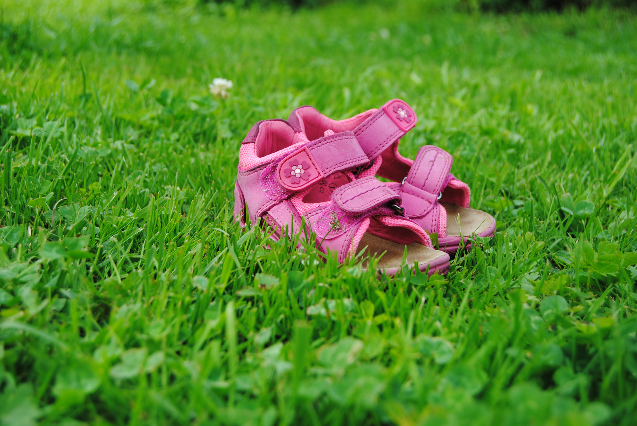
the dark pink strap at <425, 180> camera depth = 14 inches
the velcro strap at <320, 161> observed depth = 13 inches
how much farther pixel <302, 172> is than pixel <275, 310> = 2 inches
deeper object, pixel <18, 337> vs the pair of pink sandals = the pair of pink sandals
